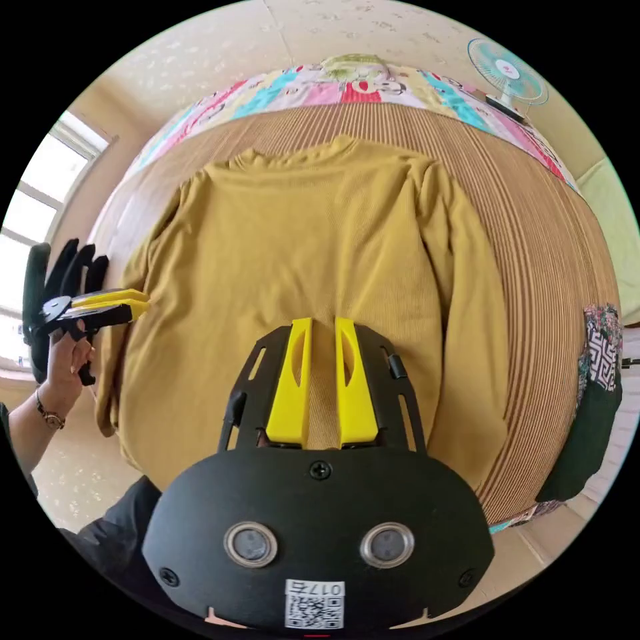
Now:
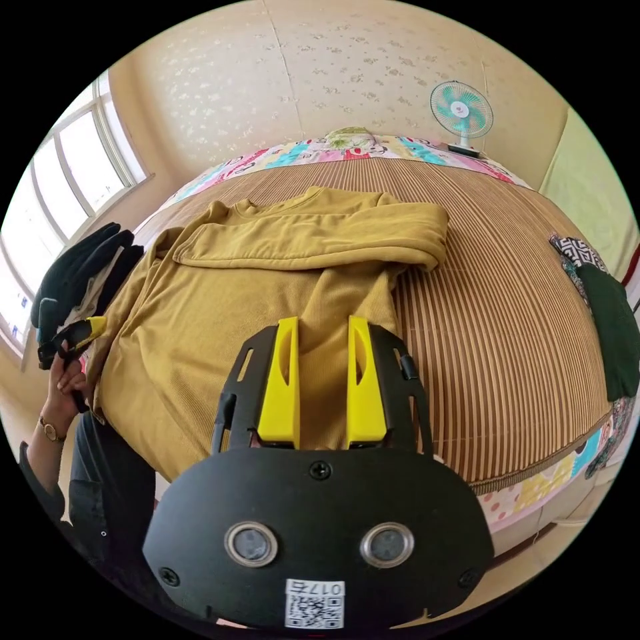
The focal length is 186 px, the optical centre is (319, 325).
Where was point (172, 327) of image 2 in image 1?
[161, 418]
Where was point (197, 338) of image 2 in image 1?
[187, 440]
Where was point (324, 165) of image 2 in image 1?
[312, 110]
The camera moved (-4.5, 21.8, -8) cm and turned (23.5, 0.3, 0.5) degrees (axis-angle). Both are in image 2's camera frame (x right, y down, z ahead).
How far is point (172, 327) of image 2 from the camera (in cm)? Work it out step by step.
Match in image 1: (161, 418)
Lens distortion: too large to triangulate
Depth: about 21.3 cm
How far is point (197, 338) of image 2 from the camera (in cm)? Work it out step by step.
Match in image 1: (187, 440)
Lens distortion: too large to triangulate
Depth: about 19.5 cm
